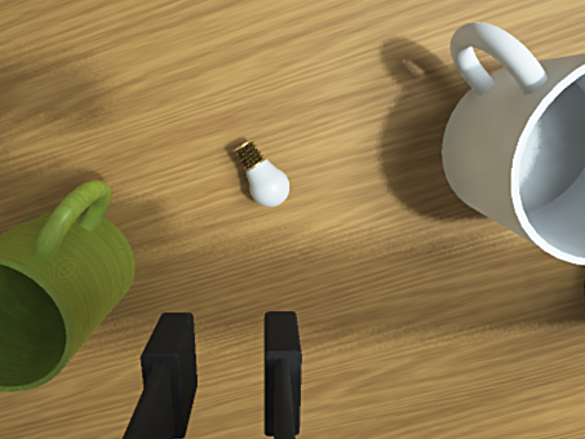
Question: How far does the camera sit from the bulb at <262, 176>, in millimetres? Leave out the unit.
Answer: 224

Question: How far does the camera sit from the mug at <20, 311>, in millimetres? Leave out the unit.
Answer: 238

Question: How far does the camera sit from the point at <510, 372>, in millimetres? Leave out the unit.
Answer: 287

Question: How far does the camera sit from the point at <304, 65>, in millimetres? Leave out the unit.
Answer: 227

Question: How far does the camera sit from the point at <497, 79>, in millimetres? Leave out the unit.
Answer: 210

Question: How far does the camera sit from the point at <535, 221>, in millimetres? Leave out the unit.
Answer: 232

